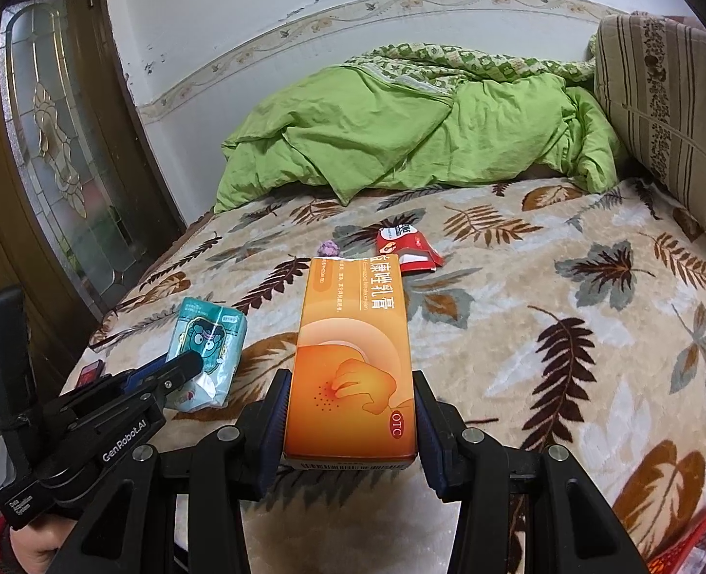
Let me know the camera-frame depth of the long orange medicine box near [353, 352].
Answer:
11.3 cm
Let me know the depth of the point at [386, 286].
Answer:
13.7 cm
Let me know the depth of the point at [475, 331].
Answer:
26.8 cm
